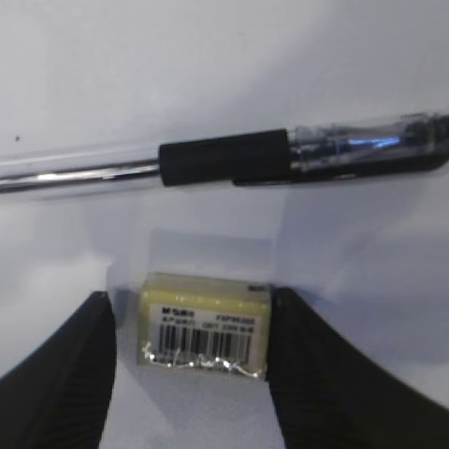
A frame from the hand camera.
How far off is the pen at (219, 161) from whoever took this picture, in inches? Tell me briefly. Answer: The distance from the camera to the pen at (219, 161) is 4.0 inches.
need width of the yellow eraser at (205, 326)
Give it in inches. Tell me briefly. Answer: The real-world width of the yellow eraser at (205, 326) is close to 0.8 inches.
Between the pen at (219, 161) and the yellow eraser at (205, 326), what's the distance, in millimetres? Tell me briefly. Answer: The distance of the pen at (219, 161) from the yellow eraser at (205, 326) is about 38 millimetres.
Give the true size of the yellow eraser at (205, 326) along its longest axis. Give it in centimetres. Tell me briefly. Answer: Measured end to end, the yellow eraser at (205, 326) is approximately 3.1 centimetres.
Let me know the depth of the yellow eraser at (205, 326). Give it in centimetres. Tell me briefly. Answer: In camera coordinates, the yellow eraser at (205, 326) has a depth of 10.7 centimetres.
